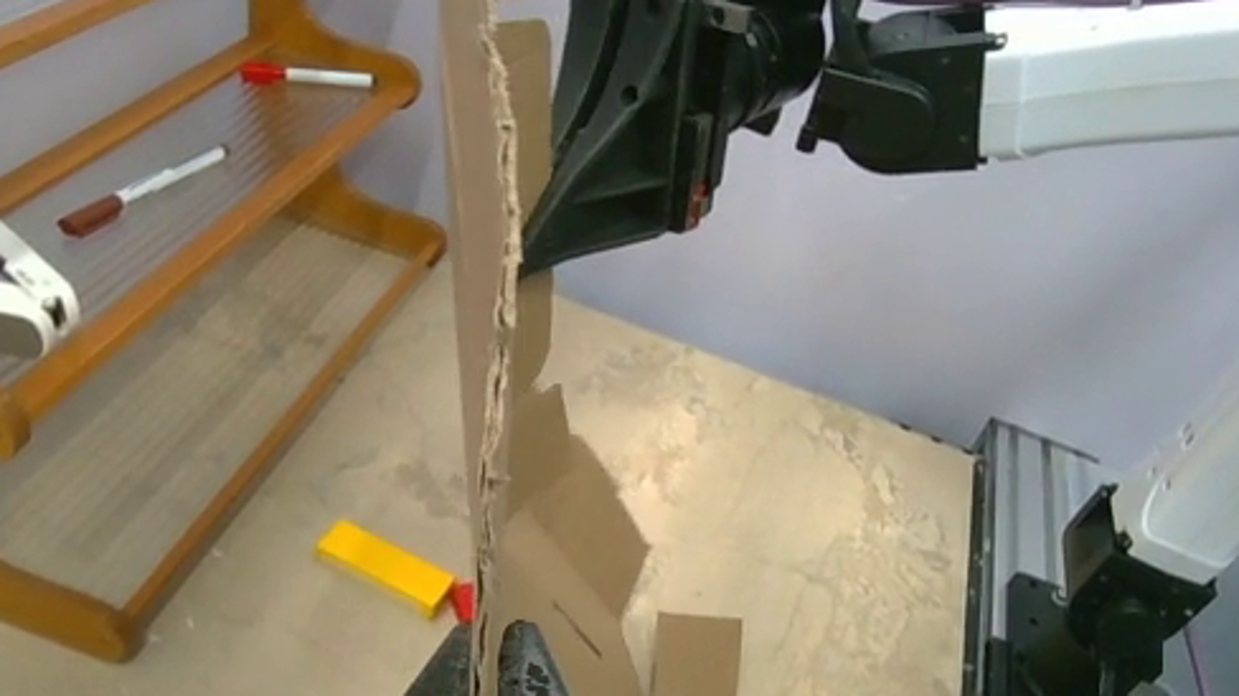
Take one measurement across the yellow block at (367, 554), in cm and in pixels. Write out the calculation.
True size ≈ 8.8 cm
Endpoints: (327, 531), (442, 597)
Size in pixels = √((442 - 327)² + (597 - 531)²) = 133 px
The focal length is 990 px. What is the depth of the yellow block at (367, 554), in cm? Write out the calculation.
Depth = focal length × true size / size in pixels = 990 × 8.8 / 133 = 65.5 cm
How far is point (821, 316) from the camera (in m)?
0.880
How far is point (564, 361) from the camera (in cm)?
83.6
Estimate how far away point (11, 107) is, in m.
0.596
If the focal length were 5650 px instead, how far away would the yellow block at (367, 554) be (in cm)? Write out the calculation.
Depth = focal length × true size / size in pixels = 5650 × 8.8 / 133 = 373.8 cm
